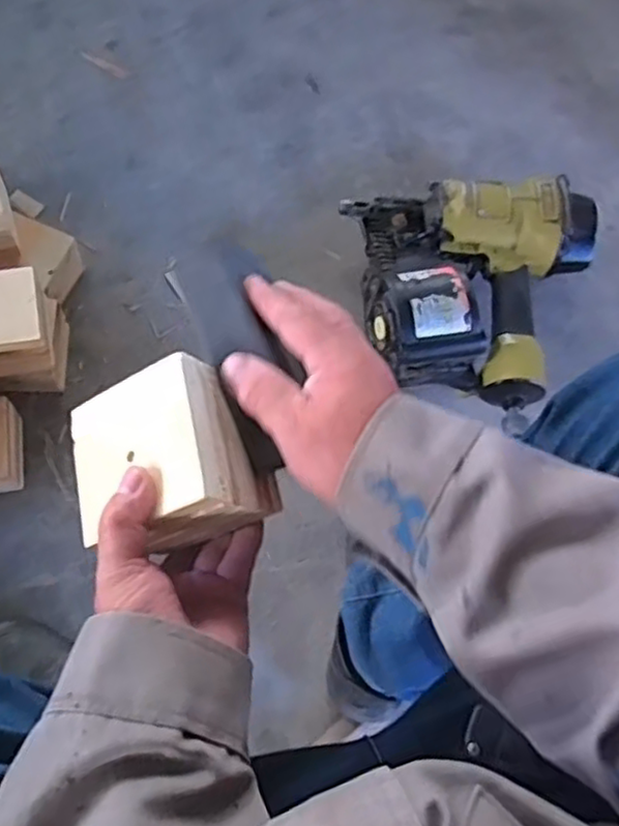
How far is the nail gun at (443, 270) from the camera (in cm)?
88.4
